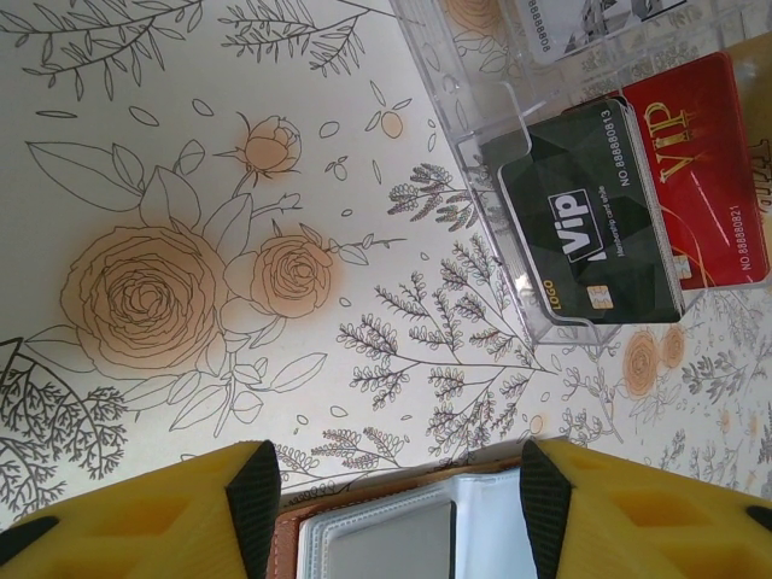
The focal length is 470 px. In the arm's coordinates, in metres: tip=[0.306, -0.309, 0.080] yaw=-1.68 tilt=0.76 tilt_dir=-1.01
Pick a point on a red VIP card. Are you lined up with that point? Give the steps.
Red VIP card: pixel (688, 105)
Spot straight below the gripper: (274, 401)
Error right in the picture ≈ 0.107 m
Error up in the picture ≈ 0.090 m
Picture right, in the arm's axes = (cos(yaw), sin(yaw)) = (cos(-1.68), sin(-1.68)) = (-0.109, -0.994)
Picture up, in the arm's axes = (-sin(yaw), cos(yaw)) = (0.994, -0.109)
Move = error right × picture right + error up × picture up = 0.107 × (-0.109, -0.994) + 0.090 × (0.994, -0.109) = (0.078, -0.116) m
Target = tip + move = (0.306, -0.309) + (0.078, -0.116) = (0.384, -0.425) m
Length of the move = √(0.078² + (-0.116)²) = 0.140 m
Lined up (within 0.02 m)? 0.140 ≥ 0.02, so no
